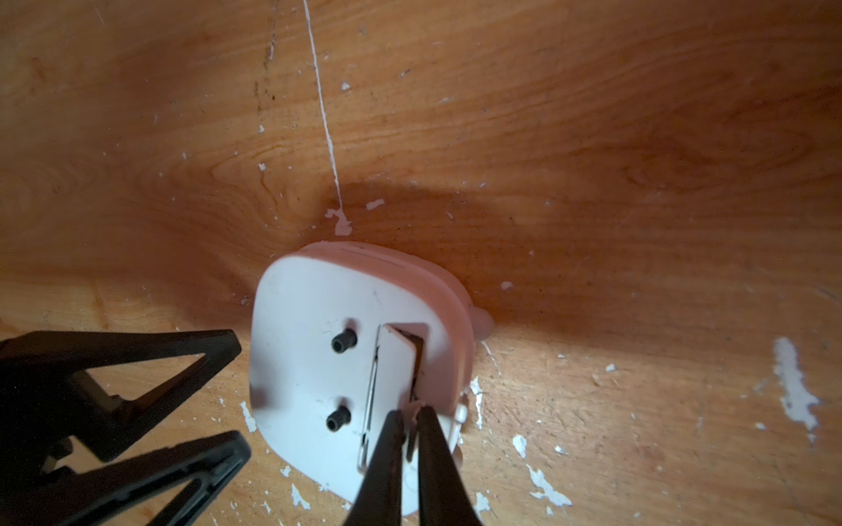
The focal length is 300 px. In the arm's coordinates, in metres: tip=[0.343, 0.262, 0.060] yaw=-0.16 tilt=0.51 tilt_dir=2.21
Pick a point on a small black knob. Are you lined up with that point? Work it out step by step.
Small black knob: at (343, 342)
Spot straight below the gripper: (414, 424)
Offset right in the picture ≈ -0.026 m
Offset up in the picture ≈ 0.022 m
Picture right, in the arm's axes = (cos(yaw), sin(yaw)) = (cos(-0.16), sin(-0.16)) = (0.987, -0.159)
Picture up, in the arm's axes = (-sin(yaw), cos(yaw)) = (0.159, 0.987)
Move = offset right × picture right + offset up × picture up = -0.026 × (0.987, -0.159) + 0.022 × (0.159, 0.987) = (-0.022, 0.026) m
Goal = tip + move = (0.343, 0.262) + (-0.022, 0.026) = (0.321, 0.288) m
Length of the move = √((-0.022)² + 0.026²) = 0.034 m
Lined up (within 0.02 m)? 0.034 ≥ 0.02, so no
